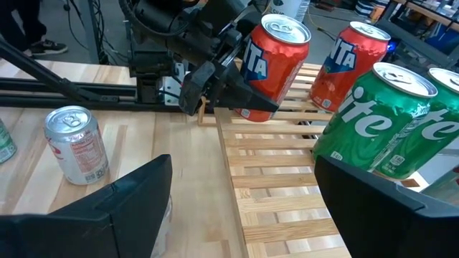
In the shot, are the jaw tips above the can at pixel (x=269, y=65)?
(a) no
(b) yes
a

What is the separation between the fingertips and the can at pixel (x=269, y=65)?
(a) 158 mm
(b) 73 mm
a

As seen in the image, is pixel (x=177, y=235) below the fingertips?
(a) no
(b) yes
b

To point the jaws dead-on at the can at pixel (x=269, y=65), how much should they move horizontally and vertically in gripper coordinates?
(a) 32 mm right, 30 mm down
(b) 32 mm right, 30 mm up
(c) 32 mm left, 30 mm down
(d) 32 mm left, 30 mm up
b

